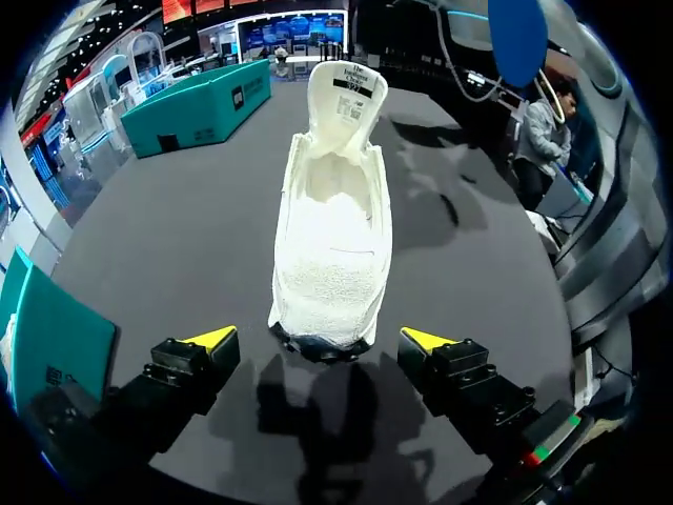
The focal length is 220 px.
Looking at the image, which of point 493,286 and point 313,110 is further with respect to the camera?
point 493,286

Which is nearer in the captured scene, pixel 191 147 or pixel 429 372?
pixel 429 372

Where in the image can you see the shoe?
(331, 225)

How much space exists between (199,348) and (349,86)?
20.7 cm

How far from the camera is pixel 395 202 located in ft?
0.934

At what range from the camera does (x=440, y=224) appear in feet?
0.867

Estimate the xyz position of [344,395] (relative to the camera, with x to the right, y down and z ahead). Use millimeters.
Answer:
(14, 118, 155)

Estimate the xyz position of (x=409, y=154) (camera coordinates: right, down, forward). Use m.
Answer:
(0.154, -0.181, 0.369)

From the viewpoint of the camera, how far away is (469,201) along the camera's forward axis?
0.297 meters

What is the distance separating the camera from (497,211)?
28.8 centimetres

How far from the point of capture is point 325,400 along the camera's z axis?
0.152m

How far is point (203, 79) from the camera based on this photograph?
510mm

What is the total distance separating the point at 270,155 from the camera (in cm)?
35.2

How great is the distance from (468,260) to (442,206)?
0.092 m

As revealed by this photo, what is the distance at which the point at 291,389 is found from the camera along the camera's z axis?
15.6 cm

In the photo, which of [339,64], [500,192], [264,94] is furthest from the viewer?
[264,94]

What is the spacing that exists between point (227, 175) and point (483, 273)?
393mm

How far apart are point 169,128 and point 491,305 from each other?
64.5cm
